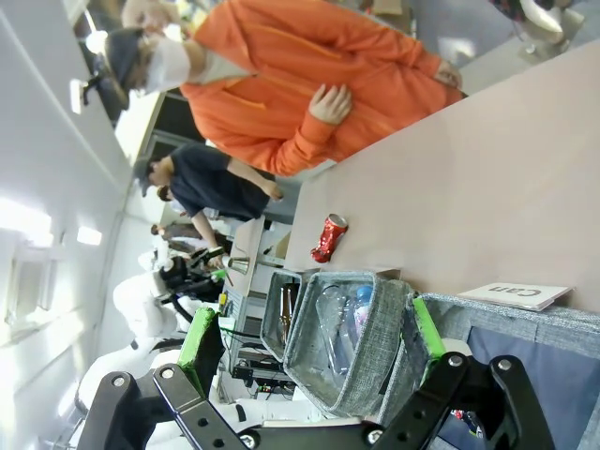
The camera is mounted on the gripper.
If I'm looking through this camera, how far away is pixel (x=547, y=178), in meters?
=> 0.335 m.
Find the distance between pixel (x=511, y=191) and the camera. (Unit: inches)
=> 15.3 in.
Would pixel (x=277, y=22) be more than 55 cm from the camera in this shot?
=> Yes.
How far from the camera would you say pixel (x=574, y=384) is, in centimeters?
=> 23.4 cm.
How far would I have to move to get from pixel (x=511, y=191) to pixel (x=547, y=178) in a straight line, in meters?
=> 0.059 m.
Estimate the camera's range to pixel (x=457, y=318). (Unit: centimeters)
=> 40.8 cm.
